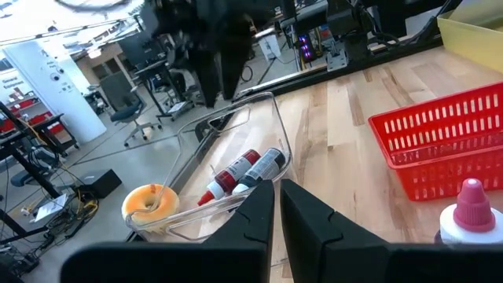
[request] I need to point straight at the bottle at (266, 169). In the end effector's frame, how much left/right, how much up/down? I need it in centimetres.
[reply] 0.6 right and 10.2 down
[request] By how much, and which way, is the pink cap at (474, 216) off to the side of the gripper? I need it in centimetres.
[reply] 10.3 right
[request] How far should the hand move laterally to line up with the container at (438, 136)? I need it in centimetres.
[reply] 21.5 right
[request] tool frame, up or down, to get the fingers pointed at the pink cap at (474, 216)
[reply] down
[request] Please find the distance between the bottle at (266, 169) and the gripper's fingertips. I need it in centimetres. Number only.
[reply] 25.1
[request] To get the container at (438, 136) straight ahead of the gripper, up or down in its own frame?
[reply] down
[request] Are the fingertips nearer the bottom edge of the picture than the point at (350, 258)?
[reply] no
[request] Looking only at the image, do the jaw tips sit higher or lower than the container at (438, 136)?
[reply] lower
